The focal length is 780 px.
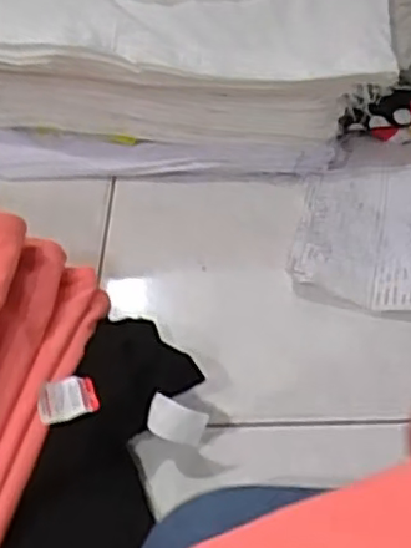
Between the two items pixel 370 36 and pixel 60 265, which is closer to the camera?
pixel 60 265

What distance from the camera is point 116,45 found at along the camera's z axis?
0.770 m

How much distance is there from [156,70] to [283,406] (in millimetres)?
353

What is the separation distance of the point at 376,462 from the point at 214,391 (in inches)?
5.81

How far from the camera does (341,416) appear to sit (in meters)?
0.674

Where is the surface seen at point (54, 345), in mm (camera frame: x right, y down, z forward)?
(-123, 58, 639)

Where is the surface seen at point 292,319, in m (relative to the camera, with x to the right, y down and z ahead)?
(0.082, 0.042, 0.744)

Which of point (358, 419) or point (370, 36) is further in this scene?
point (370, 36)

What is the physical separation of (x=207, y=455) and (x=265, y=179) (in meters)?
0.340

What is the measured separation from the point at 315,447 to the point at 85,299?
0.752 ft

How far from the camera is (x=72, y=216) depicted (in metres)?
0.889

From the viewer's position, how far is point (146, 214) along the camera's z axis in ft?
2.765

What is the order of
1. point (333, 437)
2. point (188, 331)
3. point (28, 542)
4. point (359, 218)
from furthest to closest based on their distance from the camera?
point (359, 218), point (188, 331), point (333, 437), point (28, 542)

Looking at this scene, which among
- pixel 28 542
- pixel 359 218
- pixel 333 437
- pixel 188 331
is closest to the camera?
pixel 28 542

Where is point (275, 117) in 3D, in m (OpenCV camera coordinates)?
(0.077, -0.170, 0.838)

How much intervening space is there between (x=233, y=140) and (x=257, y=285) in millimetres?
181

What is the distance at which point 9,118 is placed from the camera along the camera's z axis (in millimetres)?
888

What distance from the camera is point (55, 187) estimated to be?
88.0 centimetres

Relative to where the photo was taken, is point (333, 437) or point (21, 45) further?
point (21, 45)

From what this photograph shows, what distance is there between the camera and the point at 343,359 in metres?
0.714

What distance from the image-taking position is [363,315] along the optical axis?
73.6cm

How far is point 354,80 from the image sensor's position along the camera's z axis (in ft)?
2.558

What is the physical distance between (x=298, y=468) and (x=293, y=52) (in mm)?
400
